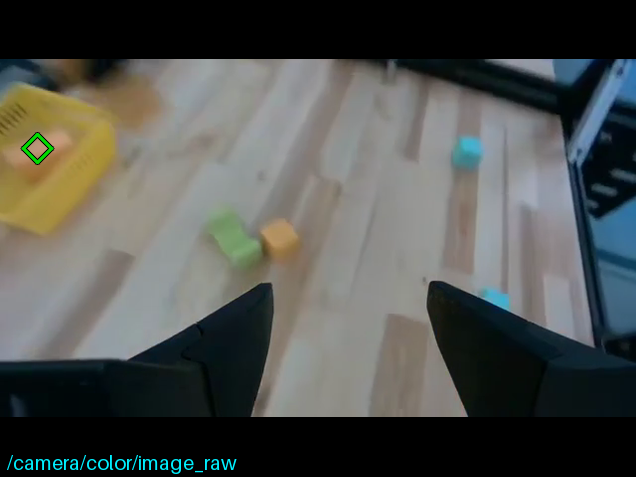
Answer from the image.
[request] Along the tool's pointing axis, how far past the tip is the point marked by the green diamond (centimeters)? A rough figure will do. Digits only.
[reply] 26
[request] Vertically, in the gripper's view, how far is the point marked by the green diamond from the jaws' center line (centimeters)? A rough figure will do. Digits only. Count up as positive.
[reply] 3
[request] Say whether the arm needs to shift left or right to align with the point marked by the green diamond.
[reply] left
